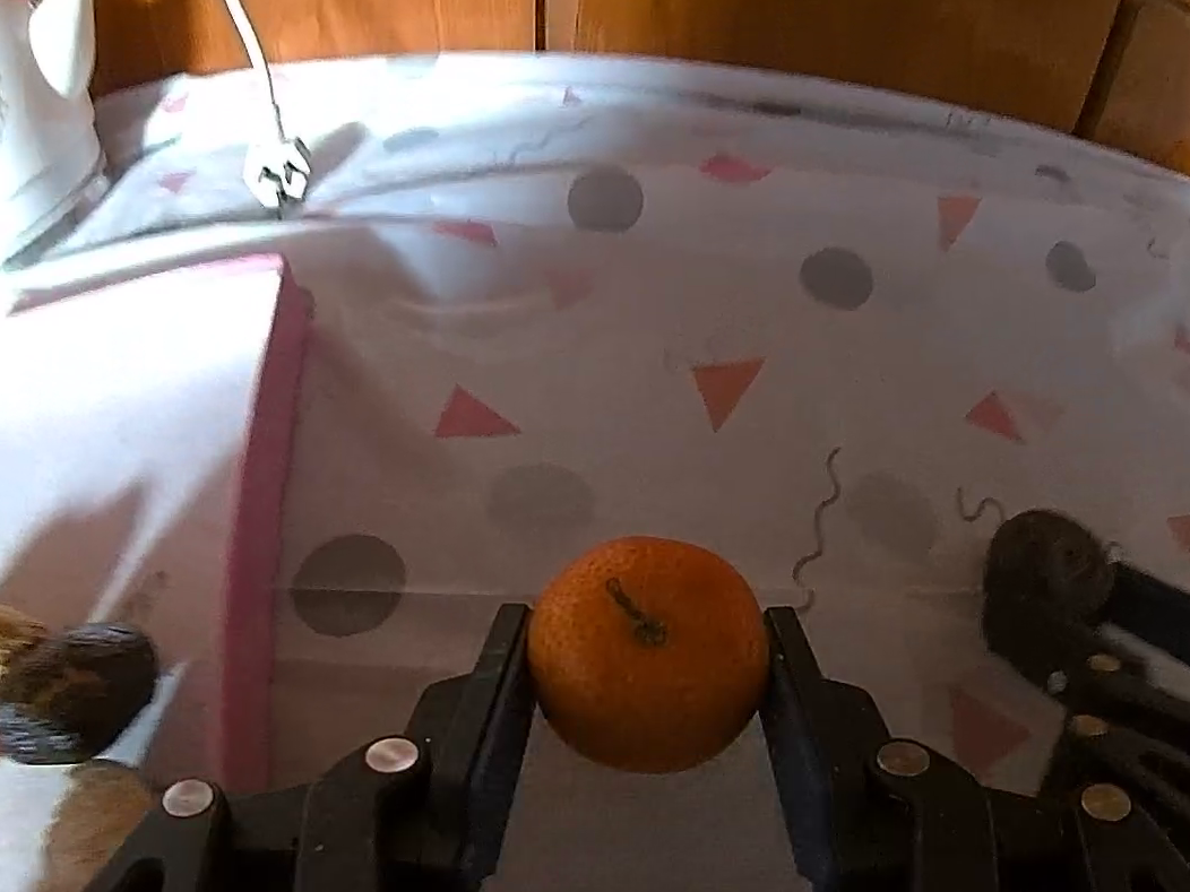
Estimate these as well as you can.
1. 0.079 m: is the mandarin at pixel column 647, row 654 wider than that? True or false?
False.
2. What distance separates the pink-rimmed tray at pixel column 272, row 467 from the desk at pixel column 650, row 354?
~12.9 cm.
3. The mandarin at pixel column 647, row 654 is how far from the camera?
~9.6 cm.
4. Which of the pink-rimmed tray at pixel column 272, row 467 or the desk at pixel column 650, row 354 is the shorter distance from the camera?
The pink-rimmed tray.
